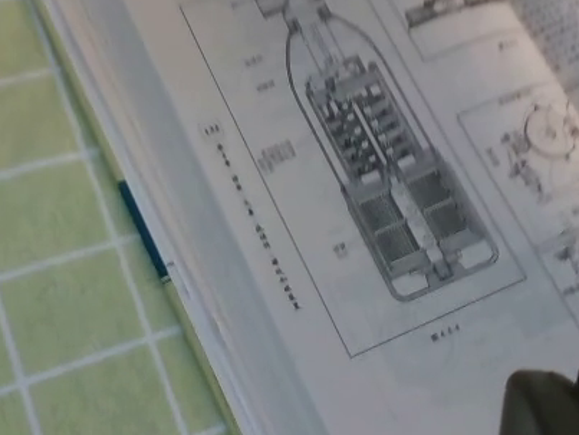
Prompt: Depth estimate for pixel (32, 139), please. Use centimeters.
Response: 35.5

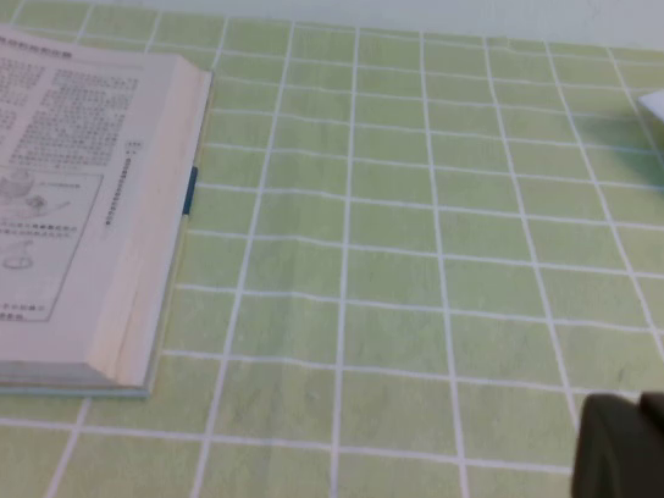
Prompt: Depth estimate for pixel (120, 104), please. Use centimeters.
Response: 43.5

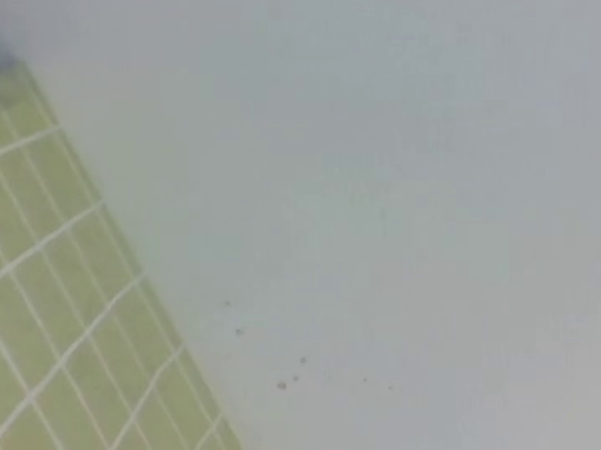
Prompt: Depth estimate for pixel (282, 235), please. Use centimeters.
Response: 58.0

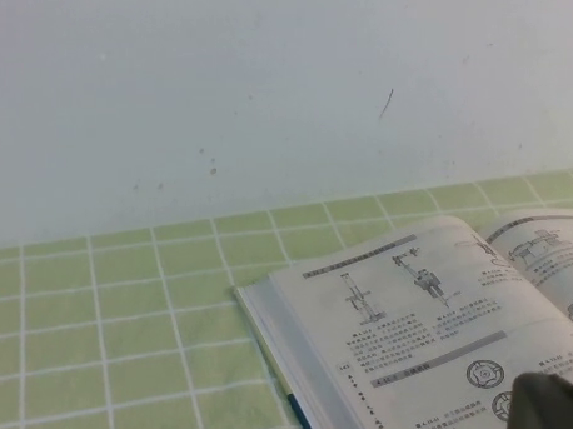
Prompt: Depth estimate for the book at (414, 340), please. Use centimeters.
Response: 47.2

